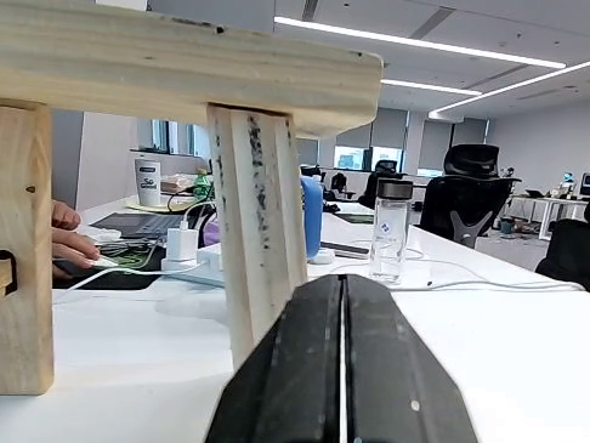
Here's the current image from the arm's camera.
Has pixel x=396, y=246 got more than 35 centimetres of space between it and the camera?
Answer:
yes
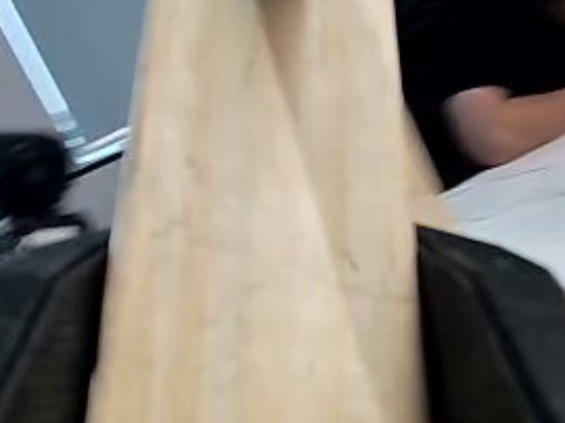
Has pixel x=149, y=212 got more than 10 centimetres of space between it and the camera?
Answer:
no
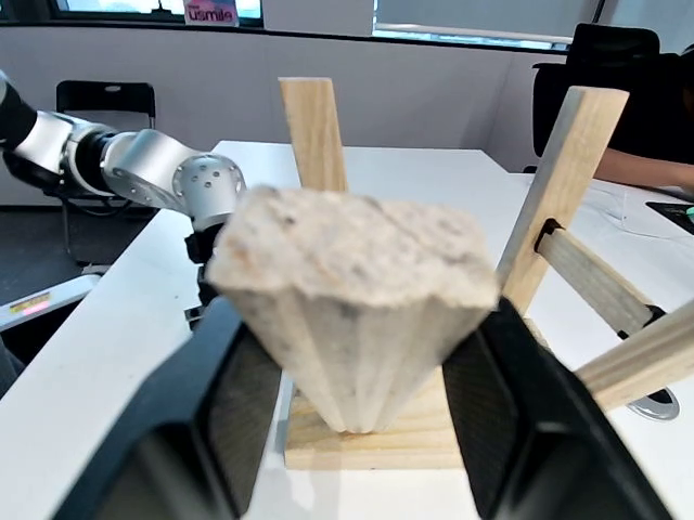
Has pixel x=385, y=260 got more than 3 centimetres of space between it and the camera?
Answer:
yes
